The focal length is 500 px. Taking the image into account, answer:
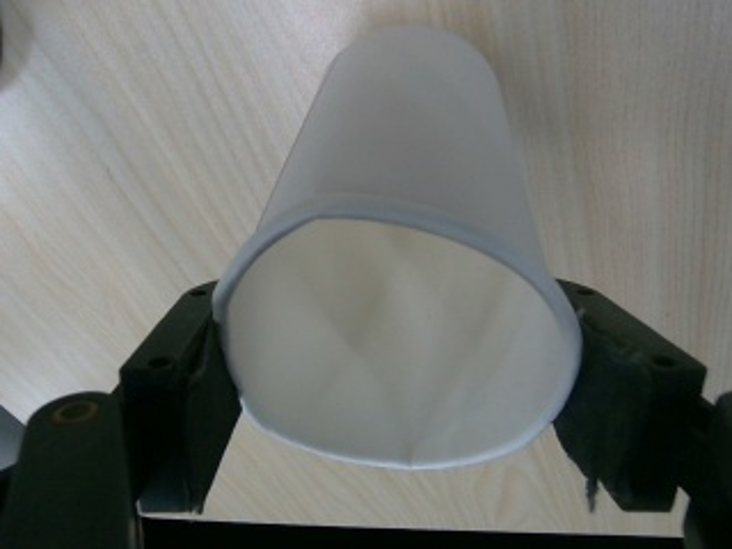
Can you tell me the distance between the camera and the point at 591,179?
0.567 ft

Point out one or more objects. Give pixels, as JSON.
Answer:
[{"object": "cup", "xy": [399, 284]}]

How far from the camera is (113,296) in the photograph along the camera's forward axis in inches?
9.98

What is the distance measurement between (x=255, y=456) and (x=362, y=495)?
0.079 meters

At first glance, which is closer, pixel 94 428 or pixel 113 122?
pixel 94 428

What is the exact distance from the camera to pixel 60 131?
0.194 m

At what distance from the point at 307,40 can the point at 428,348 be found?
0.109 meters

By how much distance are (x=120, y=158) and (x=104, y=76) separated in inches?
1.32

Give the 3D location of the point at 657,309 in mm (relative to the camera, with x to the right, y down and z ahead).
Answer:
(117, 14, 203)

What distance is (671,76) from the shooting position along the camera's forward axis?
0.149 metres

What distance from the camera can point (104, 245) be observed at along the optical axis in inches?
9.11

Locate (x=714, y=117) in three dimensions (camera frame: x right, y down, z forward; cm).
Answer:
(10.6, -4.8, 15.4)

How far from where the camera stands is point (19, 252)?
0.801 feet

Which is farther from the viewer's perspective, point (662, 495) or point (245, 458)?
point (245, 458)

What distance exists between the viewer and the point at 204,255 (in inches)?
8.83

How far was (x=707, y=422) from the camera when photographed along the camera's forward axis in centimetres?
6.6

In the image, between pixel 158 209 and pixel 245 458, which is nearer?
pixel 158 209

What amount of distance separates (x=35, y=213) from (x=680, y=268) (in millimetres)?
276
